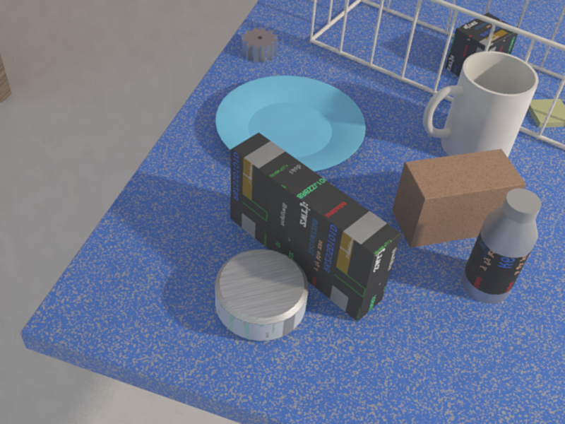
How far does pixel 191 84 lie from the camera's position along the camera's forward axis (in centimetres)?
203.9

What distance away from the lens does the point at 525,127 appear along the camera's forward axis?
85.2 cm

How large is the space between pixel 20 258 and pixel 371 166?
105.8cm

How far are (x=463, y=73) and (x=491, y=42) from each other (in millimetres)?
151

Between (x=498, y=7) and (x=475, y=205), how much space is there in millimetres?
499

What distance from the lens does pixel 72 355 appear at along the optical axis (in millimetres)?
610

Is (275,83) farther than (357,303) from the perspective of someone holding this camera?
Yes

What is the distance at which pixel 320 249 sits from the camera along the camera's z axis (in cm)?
62.2

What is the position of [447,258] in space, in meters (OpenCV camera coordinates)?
(0.169, 0.047, 0.699)

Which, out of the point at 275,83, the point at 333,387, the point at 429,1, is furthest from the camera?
the point at 429,1

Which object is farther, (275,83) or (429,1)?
(429,1)

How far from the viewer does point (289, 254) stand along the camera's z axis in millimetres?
667

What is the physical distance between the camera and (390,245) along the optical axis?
584mm

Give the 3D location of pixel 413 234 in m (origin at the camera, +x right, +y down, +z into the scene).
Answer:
(0.133, 0.023, 0.691)

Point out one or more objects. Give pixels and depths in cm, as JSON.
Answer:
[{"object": "box", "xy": [311, 225], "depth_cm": 61.2}, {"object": "can", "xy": [260, 295], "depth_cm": 61.1}]

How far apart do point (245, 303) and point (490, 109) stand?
13.59 inches

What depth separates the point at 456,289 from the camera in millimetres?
673

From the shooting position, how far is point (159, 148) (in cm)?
78.6
